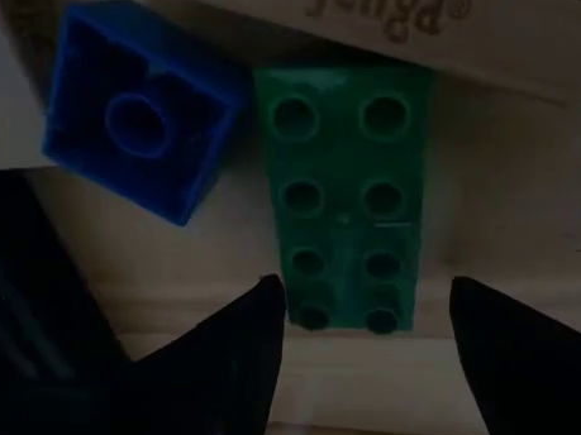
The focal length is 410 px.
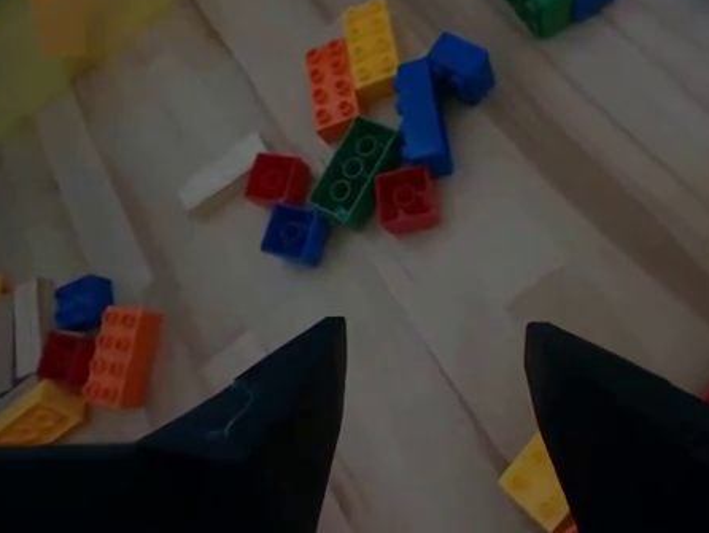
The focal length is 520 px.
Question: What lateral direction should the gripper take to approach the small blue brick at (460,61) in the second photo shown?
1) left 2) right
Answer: 2

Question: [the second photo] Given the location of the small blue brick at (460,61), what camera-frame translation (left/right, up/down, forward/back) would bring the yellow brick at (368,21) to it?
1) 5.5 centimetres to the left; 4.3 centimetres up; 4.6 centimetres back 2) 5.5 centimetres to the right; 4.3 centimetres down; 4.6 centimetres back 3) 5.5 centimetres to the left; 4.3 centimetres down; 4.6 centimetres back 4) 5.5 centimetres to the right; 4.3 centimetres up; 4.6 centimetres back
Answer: 2

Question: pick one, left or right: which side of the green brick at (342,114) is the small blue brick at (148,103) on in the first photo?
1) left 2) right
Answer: 1

